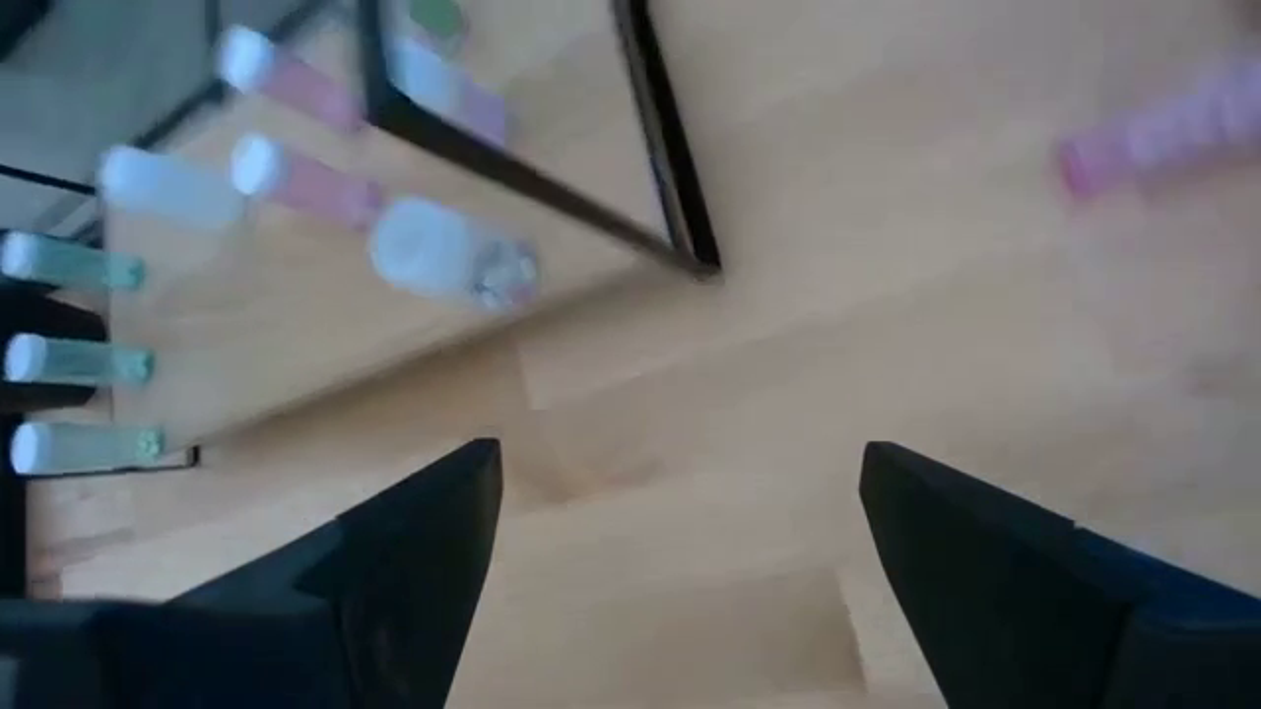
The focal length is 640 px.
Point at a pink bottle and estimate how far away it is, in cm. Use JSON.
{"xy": [1202, 125], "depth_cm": 20.8}
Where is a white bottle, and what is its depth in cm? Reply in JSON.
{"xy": [160, 186], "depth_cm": 38.5}
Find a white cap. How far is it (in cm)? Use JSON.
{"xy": [261, 166], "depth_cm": 27.3}
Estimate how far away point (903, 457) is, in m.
0.095
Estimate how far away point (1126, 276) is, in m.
0.217
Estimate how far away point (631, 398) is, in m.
0.300
